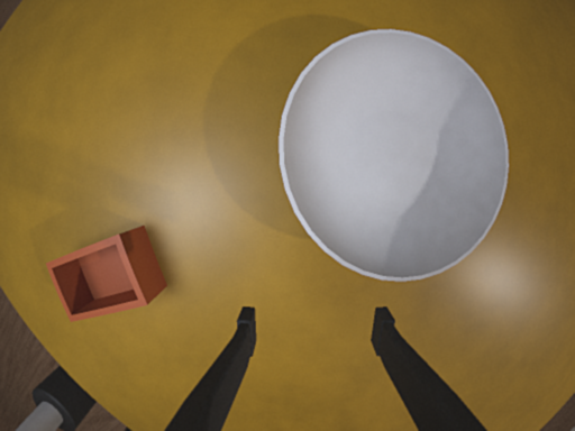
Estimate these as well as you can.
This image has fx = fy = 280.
Point [97, 396] vs the bowl @ [393, 155], which is nearer the lens?
(1) point [97, 396] (2) the bowl @ [393, 155]
Answer: (2)
In terms of distance from the camera, does the tray @ [108, 276] exceed point [420, 78]?
(1) Yes (2) No
Answer: (1)
Tell me the distance from the camera to point [476, 98].
(1) 38.1 cm (2) 19.1 cm
Answer: (2)
Which of these is closer to the viewer: point [468, 173] or point [499, 124]?
(1) point [499, 124] (2) point [468, 173]
Answer: (1)
Using depth, how far is point [476, 98] from the bowl @ [393, 155]?
(1) 9.3 cm (2) 19.1 cm (3) 2.2 cm (4) 4.6 cm
Answer: (1)
Under 17 cm from the camera, point [413, 228]?
(1) No (2) Yes
Answer: (1)
